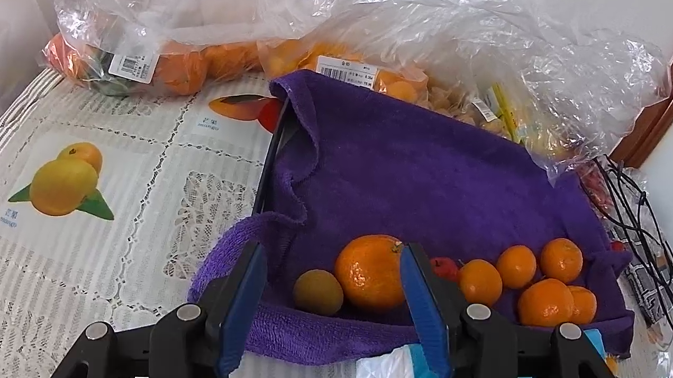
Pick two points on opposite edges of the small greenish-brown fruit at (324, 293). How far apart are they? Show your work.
Real span ≈ 2.6 cm
Edges: (293, 285), (343, 298)
Span in pixels = √((343 - 293)² + (298 - 285)²) = 52 px
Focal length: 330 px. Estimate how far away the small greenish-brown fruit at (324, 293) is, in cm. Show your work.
Depth = focal length × real span / span in pixels = 330 × 2.6 / 52 = 16.5 cm
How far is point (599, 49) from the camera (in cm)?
17.3
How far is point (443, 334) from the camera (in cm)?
7.1
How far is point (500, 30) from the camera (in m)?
0.24
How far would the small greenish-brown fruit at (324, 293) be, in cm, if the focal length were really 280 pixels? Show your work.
Depth = focal length × real span / span in pixels = 280 × 2.6 / 52 = 14.0 cm
